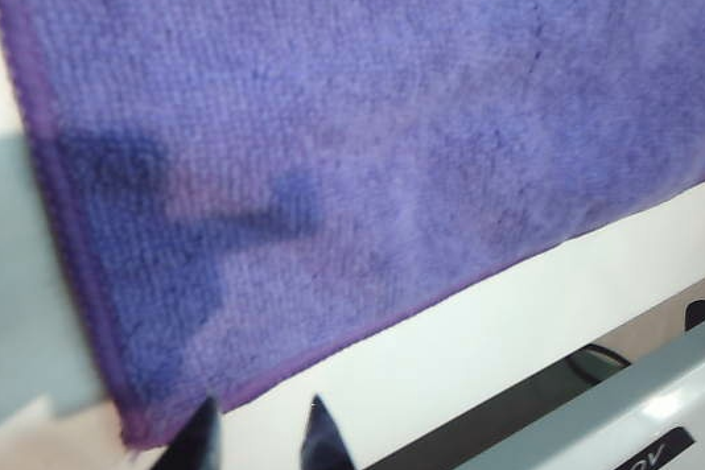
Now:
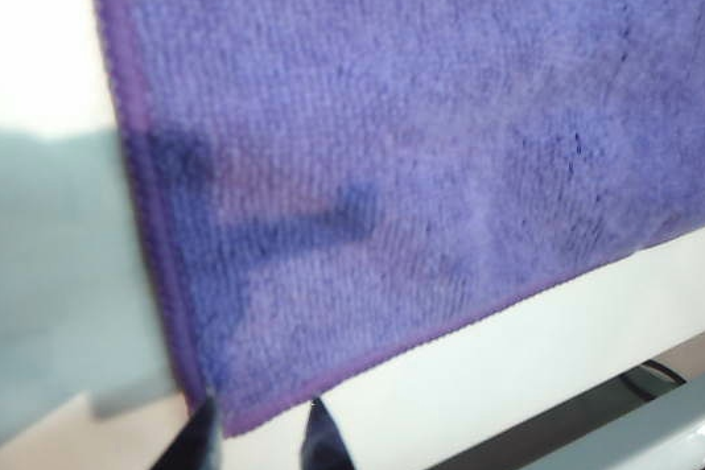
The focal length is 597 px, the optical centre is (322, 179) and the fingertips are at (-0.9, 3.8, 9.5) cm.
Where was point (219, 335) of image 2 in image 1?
[147, 343]
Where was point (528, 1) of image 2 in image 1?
[441, 3]
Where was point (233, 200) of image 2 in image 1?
[152, 206]
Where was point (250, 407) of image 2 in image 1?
[182, 414]
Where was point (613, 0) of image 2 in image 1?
[524, 0]
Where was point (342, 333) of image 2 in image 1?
[276, 334]
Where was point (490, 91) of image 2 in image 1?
[407, 91]
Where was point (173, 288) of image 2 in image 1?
[94, 298]
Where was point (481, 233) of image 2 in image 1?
[409, 229]
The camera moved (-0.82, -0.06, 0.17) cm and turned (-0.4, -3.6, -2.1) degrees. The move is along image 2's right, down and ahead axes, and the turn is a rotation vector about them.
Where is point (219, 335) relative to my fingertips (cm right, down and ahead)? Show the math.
Same point in image 1: (147, 343)
Lens distortion: small
With the camera's turn undone = (147, 343) rotated by (0.4, 3.6, 2.1) degrees = (182, 330)
Shift in x = 182 - 219 = -37 px
Pixels from centre = 182 - 322 = -140 px
Depth = (focal length · move right - pixels from centre · move ahead) / shift = (597 · (-0.82) - (-140) · 0.17) / (-37) = (-489.54 - (-23.8)) / (-37) = -465.74 / (-37) = 12.6 cm
Right of the camera = (x - centre x) · depth / focal length = (219 - 322) · 12.6 / 597 = -2.2 cm
Down from the camera = (y - centre y) · depth / focal length = (335 - 179) · 12.6 / 597 = 3.3 cm
Offset = (right, down, depth) - fingertips = (-2.2, 3.3, 12.6) - (-0.9, 3.8, 9.5) = (-1.3, -0.5, 3.1) cm
Is that point where the fingertips would close? no
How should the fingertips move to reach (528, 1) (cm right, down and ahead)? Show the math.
Same point in image 1: (441, 3)
Lens distortion: small
With the camera's turn undone = (441, 3) rotated by (0.4, 3.6, 2.1) degrees = (487, 1)
Shift in x = 487 - 528 = -41 px
Pixels from centre = 487 - 322 = 165 px
Depth = (focal length · move right - pixels from centre · move ahead) / shift = (597 · (-0.82) - 165 · 0.17) / (-41) = (-489.54 - 28.05) / (-41) = -517.59 / (-41) = 12.6 cm
Right of the camera = (x - centre x) · depth / focal length = (528 - 322) · 12.6 / 597 = 4.3 cm
Down from the camera = (y - centre y) · depth / focal length = (1 - 179) · 12.6 / 597 = -3.8 cm
Offset = (right, down, depth) - fingertips = (4.3, -3.8, 12.6) - (-0.9, 3.8, 9.5) = (5.2, -7.6, 3.1) cm
Is that point where the fingertips would close? no
